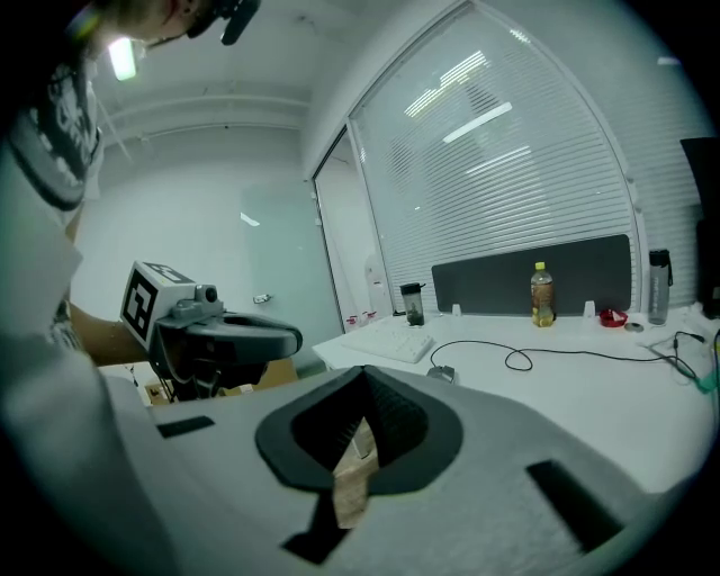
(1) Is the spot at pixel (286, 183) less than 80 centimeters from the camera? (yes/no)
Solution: No.
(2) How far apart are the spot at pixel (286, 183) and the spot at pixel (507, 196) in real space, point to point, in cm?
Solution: 213 centimeters
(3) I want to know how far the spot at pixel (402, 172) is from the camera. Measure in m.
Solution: The spot at pixel (402, 172) sits about 0.87 meters away.
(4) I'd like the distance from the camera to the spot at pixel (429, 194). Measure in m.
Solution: Depth: 0.77 meters.
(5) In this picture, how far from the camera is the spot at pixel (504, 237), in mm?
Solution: Close to 540 millimeters.
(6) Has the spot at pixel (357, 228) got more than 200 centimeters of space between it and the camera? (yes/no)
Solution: Yes.
